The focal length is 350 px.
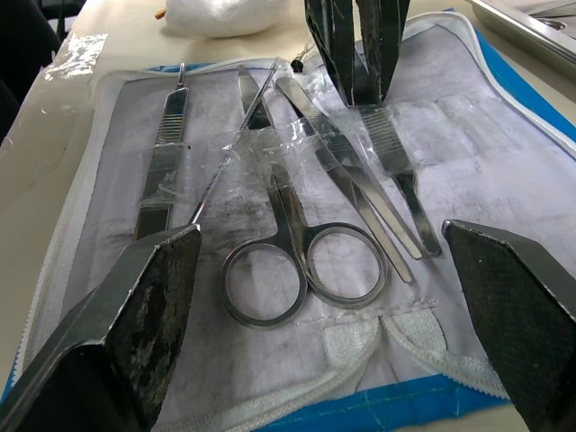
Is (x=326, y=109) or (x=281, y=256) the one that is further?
(x=326, y=109)

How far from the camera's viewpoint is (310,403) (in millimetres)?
75

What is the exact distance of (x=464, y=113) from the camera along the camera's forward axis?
5.25 inches

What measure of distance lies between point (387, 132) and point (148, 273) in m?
0.099

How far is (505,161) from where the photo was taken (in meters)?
0.115

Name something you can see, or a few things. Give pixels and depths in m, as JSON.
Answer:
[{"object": "thin probe", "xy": [229, 162], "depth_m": 0.123}, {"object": "flat ribbed handle", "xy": [162, 153], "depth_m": 0.129}]

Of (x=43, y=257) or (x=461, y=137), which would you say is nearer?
(x=43, y=257)

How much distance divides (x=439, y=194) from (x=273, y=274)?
2.31 inches

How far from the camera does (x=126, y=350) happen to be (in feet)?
0.190

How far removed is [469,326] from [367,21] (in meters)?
0.119

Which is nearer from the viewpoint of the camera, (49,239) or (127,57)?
(49,239)

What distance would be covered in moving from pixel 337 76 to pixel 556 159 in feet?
0.269

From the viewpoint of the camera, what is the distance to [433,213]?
10.7 cm

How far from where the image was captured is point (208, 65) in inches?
6.75

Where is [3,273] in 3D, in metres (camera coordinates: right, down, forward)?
(-0.081, 0.017, 0.099)

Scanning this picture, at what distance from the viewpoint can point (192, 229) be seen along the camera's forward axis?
99 mm

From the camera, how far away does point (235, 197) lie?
11.4 centimetres

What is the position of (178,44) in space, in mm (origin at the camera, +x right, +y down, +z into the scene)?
(-63, -97, 201)
